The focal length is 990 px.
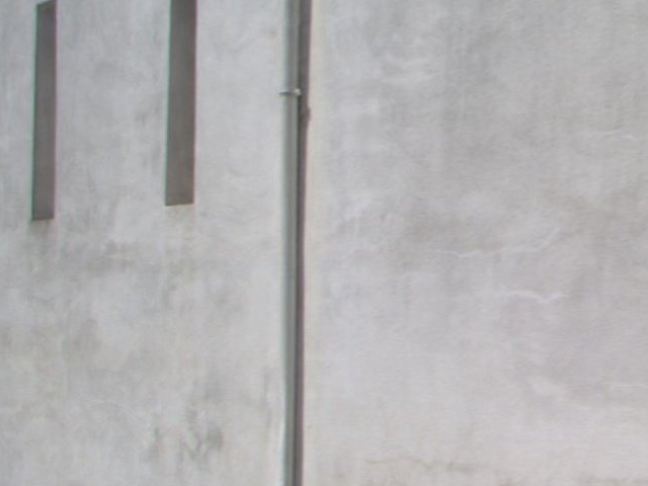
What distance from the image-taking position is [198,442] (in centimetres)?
531

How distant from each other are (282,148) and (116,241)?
54.3 inches

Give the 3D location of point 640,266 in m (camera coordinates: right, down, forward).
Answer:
(1.18, 0.08, 3.62)

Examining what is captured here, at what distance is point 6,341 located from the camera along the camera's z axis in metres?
6.62

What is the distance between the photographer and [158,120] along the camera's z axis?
572 centimetres

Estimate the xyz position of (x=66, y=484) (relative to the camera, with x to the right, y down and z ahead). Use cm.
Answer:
(-142, 133, 606)

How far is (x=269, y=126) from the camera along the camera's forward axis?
5.18 m

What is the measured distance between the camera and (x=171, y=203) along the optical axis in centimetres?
564

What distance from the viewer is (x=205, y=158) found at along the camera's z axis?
5468 mm

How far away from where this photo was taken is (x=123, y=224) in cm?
592

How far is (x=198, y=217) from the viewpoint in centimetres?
547

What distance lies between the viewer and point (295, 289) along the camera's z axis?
15.9ft

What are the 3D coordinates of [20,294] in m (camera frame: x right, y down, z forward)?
(-1.74, 0.32, 6.55)
